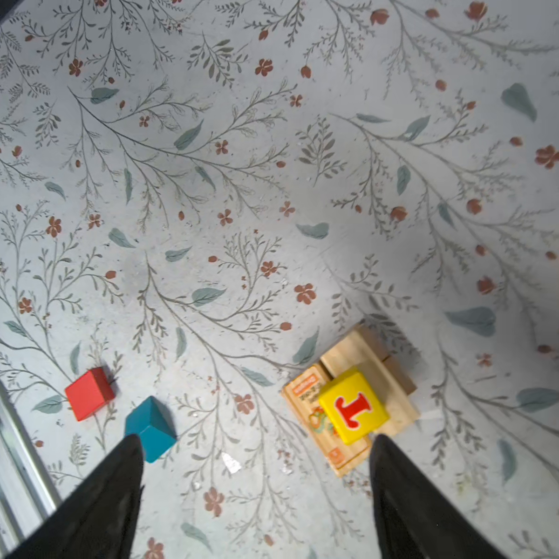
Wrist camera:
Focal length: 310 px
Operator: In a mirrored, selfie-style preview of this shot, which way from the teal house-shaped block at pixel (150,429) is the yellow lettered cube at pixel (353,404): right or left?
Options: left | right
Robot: left
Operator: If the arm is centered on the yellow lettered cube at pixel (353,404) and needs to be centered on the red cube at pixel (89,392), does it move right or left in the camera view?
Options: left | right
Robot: left
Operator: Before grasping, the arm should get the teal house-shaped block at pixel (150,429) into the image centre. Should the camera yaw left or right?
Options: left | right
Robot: left
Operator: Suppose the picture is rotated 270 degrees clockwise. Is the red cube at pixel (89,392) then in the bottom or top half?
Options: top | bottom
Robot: bottom
